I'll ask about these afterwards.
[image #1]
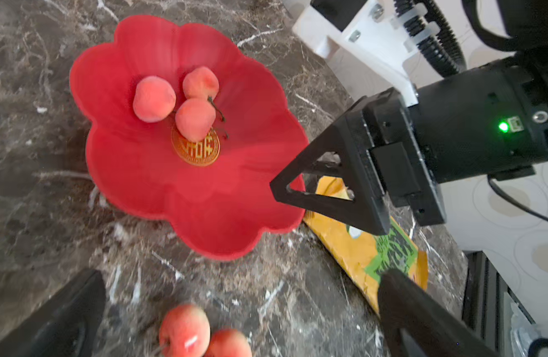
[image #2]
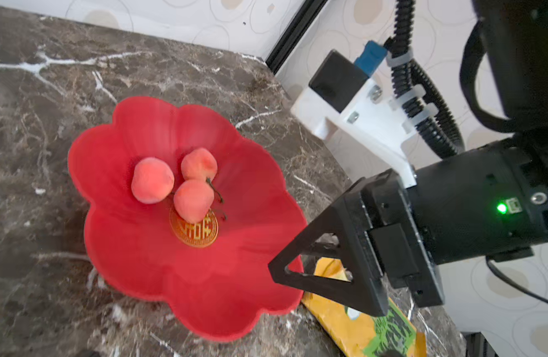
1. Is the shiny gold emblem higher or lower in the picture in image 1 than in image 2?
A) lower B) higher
B)
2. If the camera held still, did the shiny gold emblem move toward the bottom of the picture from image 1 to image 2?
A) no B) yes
B)
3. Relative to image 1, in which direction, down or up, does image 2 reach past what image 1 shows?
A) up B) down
A)
